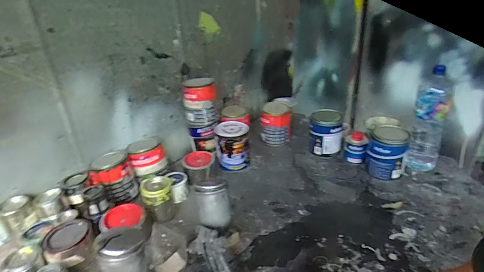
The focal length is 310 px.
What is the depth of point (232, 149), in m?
0.961
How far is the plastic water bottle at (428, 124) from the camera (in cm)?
87.1
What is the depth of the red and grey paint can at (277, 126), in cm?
113.5
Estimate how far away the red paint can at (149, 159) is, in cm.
95.2
